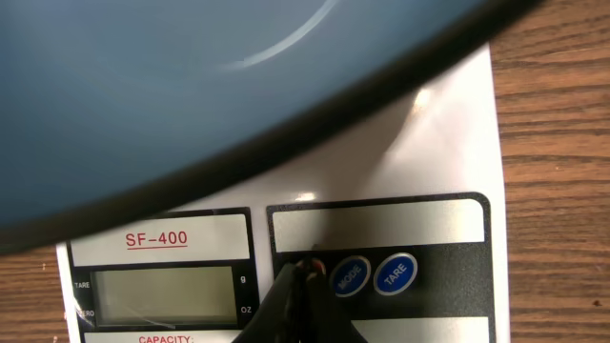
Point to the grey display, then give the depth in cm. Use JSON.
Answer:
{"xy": [163, 292], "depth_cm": 10.6}

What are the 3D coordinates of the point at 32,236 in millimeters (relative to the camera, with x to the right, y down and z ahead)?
(-109, 26, 122)

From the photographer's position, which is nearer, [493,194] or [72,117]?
[493,194]

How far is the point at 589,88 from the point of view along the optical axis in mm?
110

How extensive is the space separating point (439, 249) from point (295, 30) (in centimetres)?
8.6

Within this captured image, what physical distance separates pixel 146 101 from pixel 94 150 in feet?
0.086

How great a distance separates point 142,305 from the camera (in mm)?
107

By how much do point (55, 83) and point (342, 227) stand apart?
0.120m

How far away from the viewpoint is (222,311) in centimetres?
10.4

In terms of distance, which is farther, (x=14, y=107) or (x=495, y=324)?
(x=14, y=107)

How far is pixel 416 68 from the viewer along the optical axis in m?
0.100

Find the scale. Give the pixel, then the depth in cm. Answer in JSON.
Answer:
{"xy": [448, 143], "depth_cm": 9.4}

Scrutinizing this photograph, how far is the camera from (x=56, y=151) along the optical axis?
115 mm

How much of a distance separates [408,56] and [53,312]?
0.174m

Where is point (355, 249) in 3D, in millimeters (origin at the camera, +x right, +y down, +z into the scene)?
(16, 24, 97)

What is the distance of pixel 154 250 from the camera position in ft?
0.344

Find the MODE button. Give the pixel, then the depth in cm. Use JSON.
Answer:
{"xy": [350, 276], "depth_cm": 9.8}

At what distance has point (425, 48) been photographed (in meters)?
0.103

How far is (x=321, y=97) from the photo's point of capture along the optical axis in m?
0.104

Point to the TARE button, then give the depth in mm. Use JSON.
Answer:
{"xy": [395, 272], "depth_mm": 97}

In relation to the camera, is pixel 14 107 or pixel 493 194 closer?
pixel 493 194
